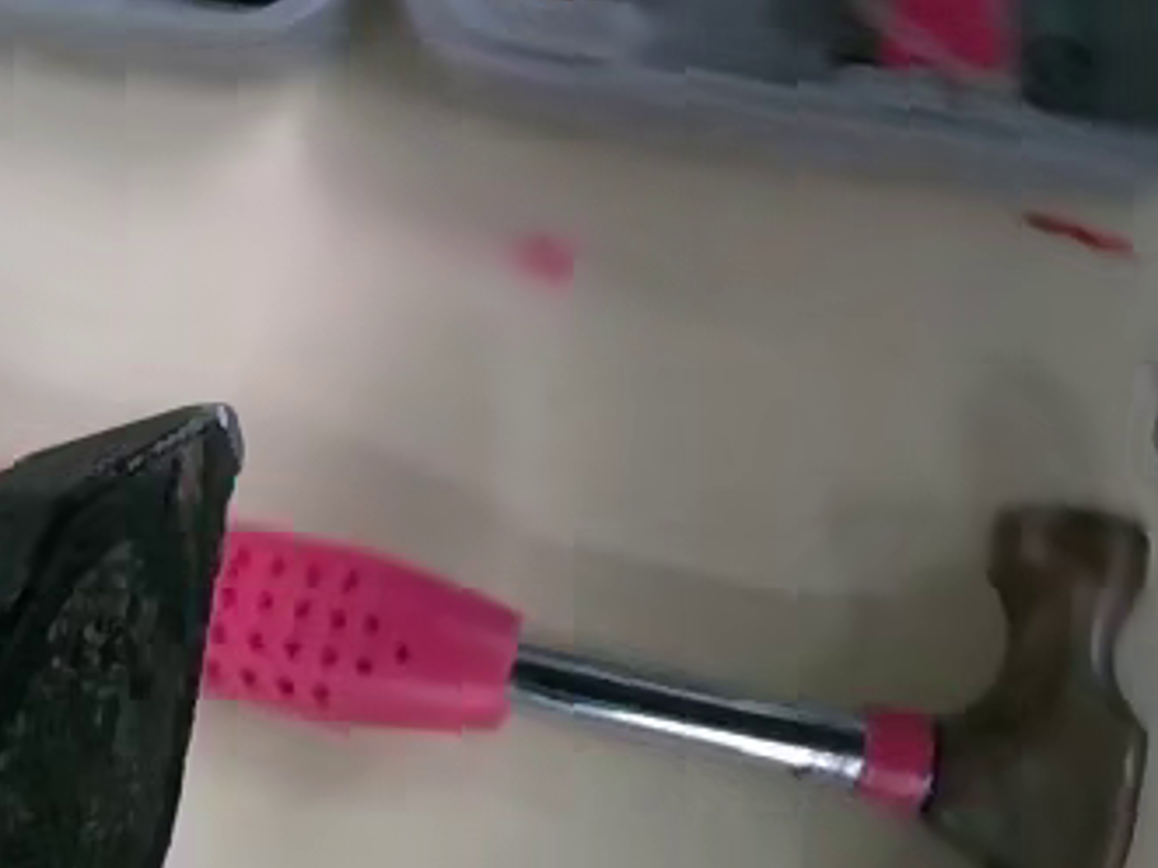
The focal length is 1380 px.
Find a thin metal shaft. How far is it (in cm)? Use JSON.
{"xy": [638, 701], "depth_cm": 17.0}
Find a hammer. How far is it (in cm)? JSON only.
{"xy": [344, 638], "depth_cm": 16.4}
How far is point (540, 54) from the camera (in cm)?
18.3
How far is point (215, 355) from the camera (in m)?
0.18
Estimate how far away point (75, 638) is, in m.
0.07
